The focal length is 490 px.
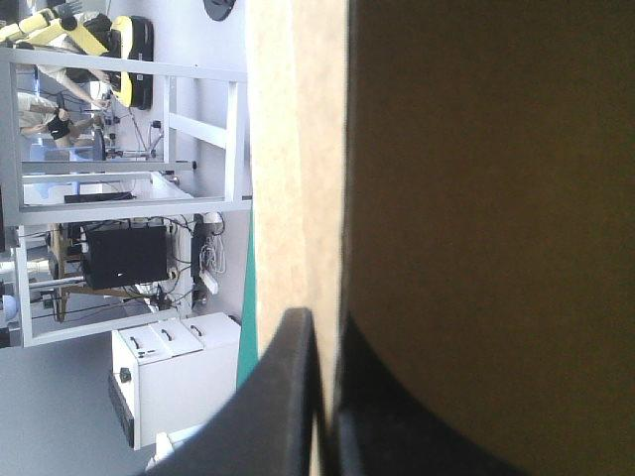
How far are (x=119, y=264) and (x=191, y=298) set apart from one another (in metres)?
0.458

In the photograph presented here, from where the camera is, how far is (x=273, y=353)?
9.3 cm

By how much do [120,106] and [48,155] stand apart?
73.7 centimetres

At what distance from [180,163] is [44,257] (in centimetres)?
101.2

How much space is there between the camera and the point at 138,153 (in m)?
3.786

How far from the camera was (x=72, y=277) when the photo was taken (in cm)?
286.8

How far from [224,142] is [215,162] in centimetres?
52.6

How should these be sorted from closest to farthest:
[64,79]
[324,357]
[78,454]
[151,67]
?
[324,357] → [151,67] → [78,454] → [64,79]

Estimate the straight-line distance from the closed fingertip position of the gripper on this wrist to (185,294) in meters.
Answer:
2.949

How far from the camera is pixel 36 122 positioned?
3.662m

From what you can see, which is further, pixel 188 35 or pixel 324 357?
pixel 188 35

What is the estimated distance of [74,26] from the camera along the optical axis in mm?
3248

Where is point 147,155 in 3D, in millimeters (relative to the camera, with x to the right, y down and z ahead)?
(-1242, -437, 3682)

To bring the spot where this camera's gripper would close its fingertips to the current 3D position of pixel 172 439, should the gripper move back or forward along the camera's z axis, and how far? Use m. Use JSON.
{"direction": "forward", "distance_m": 1.631}

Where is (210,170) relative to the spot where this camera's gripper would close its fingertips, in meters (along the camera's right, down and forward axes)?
(-0.605, -0.287, 2.761)

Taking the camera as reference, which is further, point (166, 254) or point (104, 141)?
point (104, 141)

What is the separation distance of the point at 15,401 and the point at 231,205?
1988 millimetres

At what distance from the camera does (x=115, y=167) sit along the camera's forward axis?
122.33 inches

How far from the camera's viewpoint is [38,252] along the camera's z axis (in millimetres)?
3068

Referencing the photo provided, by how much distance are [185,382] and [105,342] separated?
5.903ft

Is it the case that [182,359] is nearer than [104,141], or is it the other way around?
[182,359]

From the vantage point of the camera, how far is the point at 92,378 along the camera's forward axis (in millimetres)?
3234

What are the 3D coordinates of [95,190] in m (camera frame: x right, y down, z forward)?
(-1.561, -0.163, 3.541)

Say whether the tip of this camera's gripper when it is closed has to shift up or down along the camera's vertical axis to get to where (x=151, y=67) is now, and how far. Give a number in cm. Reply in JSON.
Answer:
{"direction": "up", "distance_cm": 57.3}

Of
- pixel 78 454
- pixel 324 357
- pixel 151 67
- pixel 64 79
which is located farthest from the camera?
pixel 64 79

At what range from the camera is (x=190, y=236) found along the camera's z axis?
2851mm

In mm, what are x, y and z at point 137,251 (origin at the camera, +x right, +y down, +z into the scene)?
(-1013, 218, 2834)
